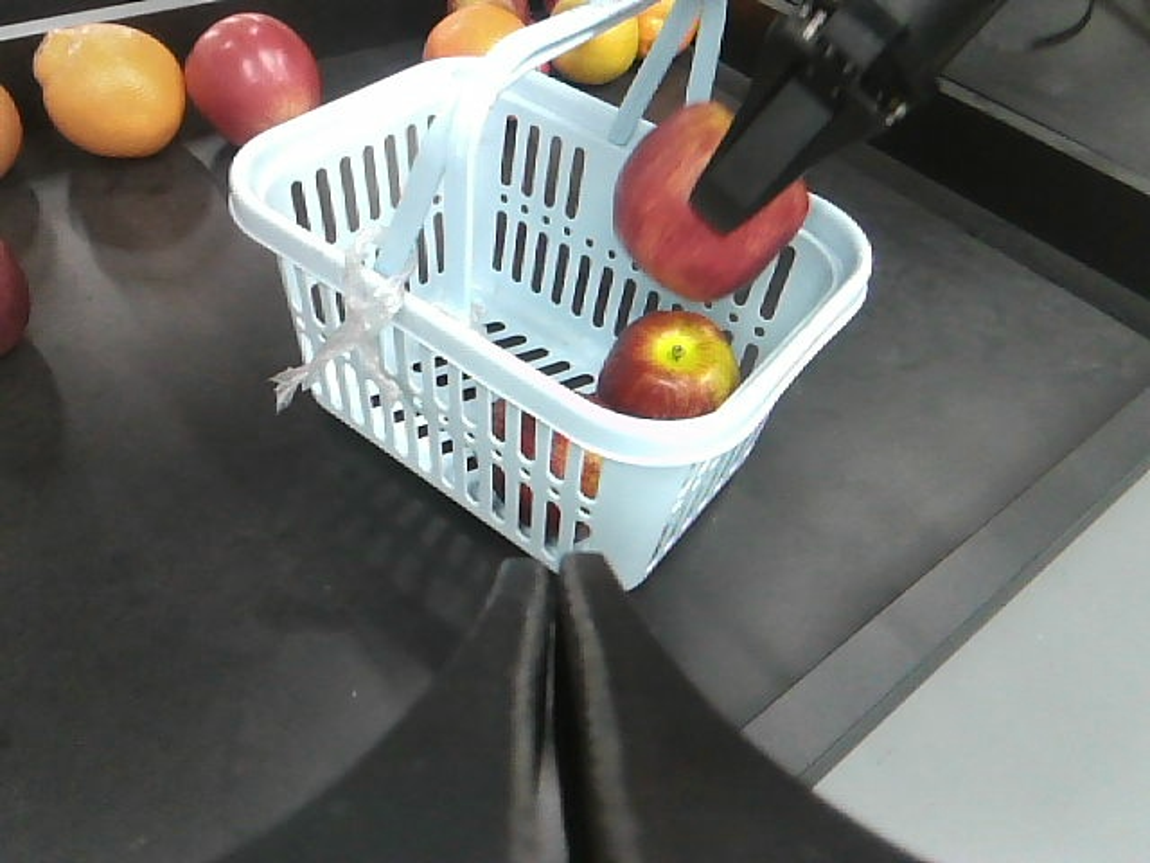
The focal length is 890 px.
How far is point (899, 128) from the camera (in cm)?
75.5
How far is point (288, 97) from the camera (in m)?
0.65
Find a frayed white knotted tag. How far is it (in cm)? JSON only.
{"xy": [369, 306], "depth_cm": 34.8}
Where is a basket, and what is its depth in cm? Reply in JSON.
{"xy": [457, 193], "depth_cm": 31.4}
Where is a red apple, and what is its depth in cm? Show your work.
Position in the image: (248, 71)
Edges: (193, 101), (304, 45)
Apparent size = sqrt((304 - 193)^2 + (101 - 45)^2) = 124 px
Physical size: about 9.0 cm
Distance = focal length * physical size / apparent size = 890 * 9.0 / 124 = 64.6 cm
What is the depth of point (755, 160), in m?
0.33
